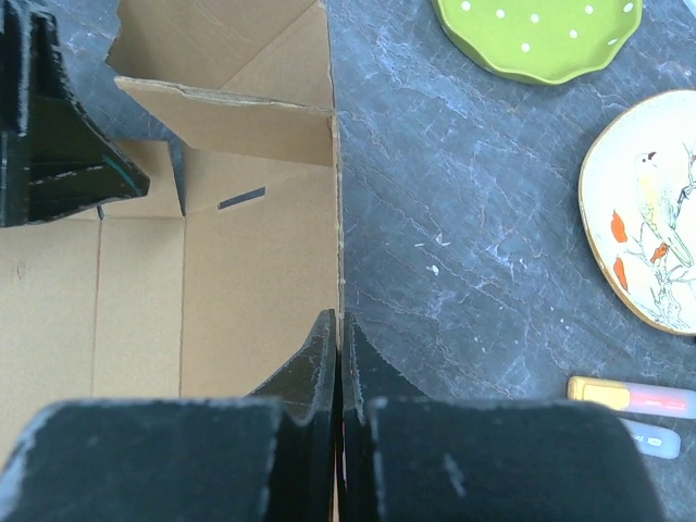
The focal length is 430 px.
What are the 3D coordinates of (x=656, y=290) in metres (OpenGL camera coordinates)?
(0.258, -0.024, -0.350)

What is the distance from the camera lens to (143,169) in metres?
0.28

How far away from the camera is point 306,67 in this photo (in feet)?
0.58

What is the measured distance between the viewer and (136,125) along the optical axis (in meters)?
0.31

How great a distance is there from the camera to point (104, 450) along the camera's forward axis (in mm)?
31

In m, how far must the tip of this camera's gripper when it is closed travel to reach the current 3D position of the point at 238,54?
0.14

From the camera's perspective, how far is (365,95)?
0.34 m

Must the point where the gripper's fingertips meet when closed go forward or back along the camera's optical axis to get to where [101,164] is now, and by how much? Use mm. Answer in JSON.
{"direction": "forward", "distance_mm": 77}

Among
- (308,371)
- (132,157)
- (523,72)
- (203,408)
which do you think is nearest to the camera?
(203,408)

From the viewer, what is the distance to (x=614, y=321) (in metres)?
0.35

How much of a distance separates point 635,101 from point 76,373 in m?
0.50

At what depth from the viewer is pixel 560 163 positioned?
0.36 m

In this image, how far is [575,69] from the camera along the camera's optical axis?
34.8cm

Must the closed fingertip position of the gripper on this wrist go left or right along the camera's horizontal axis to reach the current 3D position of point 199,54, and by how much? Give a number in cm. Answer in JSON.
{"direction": "left", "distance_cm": 7.2}

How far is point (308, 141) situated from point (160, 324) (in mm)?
192

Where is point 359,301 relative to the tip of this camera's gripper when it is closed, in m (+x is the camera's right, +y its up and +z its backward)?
(0.012, -0.009, -0.176)

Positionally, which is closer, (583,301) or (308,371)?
(308,371)

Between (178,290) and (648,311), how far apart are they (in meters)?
0.36

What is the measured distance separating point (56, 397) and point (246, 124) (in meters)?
0.24

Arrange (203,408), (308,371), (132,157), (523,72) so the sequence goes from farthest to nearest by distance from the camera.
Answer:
(523,72), (132,157), (308,371), (203,408)

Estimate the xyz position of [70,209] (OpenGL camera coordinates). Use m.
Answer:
(-0.148, 0.028, -0.226)

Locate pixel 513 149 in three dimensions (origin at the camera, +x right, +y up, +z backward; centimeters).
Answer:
(14.0, 9.4, -35.3)

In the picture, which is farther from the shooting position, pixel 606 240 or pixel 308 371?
pixel 606 240

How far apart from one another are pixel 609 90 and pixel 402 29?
7.54 inches

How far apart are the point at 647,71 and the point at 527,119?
0.13 metres

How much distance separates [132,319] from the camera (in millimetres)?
290

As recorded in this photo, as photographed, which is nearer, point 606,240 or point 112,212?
point 112,212
